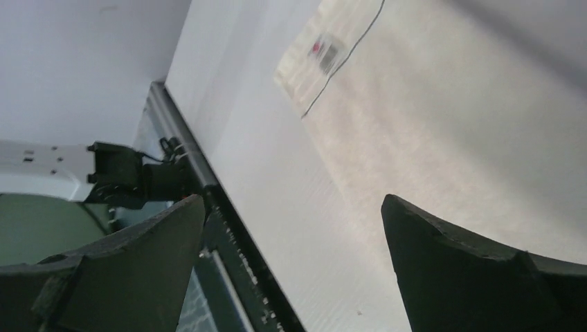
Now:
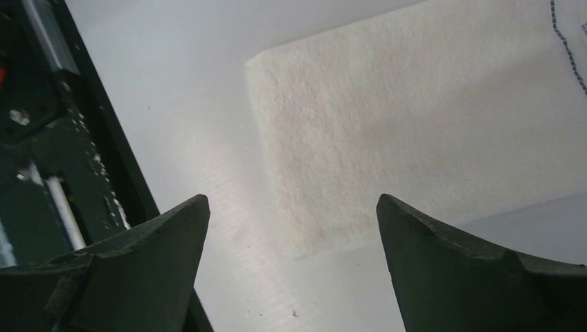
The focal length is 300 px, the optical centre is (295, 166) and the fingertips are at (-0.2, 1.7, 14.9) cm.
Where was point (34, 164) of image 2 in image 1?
[206, 246]
